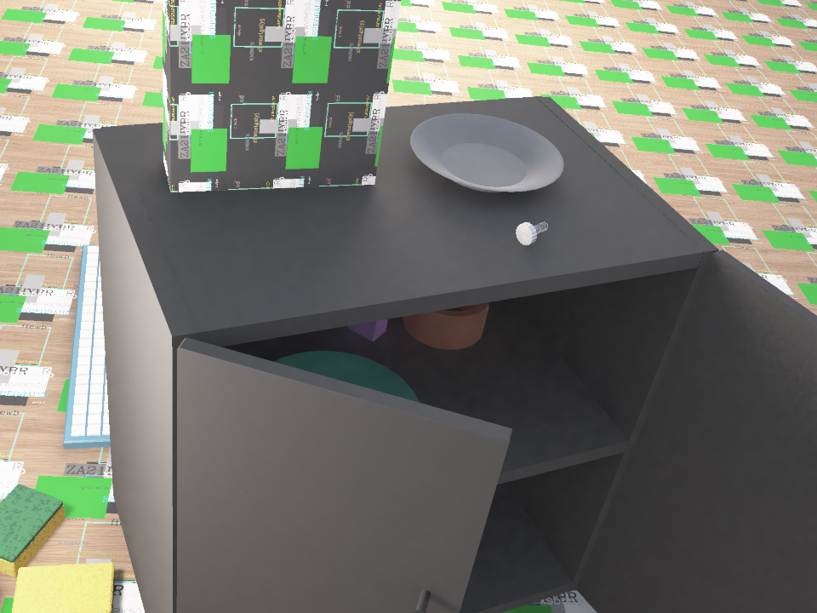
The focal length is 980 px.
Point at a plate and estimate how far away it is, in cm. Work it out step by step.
Location: (487, 152)
Edges: (410, 136), (562, 170)
Size in the image = √((562 − 410)² + (170 − 136)²) = 156 px
Actual size ≈ 14.7 cm
Depth = focal length × actual size ÷ size in the image = 980 × 14.7 ÷ 156 = 92.3 cm
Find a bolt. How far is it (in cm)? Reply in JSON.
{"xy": [529, 232], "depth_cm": 83.1}
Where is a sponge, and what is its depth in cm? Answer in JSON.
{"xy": [25, 525], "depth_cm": 110.2}
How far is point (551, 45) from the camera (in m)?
2.546
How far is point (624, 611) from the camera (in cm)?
111.3
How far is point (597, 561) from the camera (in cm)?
113.1
